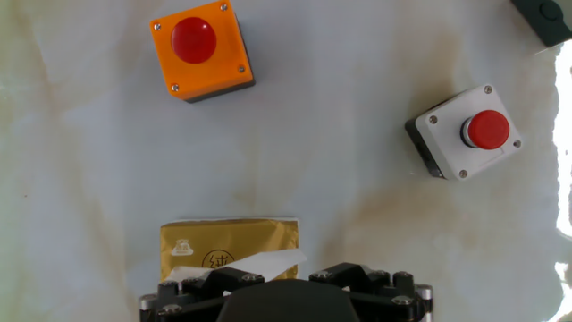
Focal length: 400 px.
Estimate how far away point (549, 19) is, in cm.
41.7
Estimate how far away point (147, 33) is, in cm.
44.3
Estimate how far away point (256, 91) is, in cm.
44.6
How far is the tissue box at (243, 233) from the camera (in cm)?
39.1
